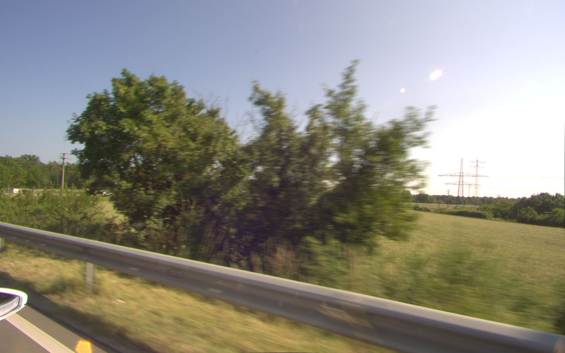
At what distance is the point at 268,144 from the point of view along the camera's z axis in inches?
327

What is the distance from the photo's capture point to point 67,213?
14729 millimetres

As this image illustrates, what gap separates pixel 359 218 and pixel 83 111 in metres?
10.3

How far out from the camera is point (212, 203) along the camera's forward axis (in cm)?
905

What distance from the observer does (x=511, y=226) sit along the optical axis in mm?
59304

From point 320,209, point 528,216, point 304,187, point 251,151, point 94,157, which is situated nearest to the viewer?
point 320,209

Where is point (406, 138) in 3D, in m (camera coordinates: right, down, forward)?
(2.66, -0.90, 6.22)

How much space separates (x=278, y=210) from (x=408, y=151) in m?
3.51

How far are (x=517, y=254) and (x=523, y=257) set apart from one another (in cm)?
187

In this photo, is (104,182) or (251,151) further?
(104,182)

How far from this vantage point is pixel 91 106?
8.75 metres

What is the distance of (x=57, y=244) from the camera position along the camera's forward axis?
4.60 m

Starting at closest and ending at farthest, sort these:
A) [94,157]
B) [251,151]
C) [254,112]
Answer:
[251,151]
[254,112]
[94,157]

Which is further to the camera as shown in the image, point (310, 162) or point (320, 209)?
point (310, 162)

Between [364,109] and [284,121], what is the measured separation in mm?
1888

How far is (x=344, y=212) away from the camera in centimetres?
633

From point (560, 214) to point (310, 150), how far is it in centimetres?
9580

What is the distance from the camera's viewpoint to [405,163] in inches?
283

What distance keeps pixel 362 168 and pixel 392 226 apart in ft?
4.64

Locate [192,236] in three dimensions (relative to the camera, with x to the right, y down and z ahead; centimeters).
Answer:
(-250, 145, 796)

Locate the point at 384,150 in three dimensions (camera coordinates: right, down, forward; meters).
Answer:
(2.11, -0.62, 5.99)

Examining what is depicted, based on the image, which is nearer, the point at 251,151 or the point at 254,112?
the point at 251,151

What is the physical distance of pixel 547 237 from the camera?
41.5m
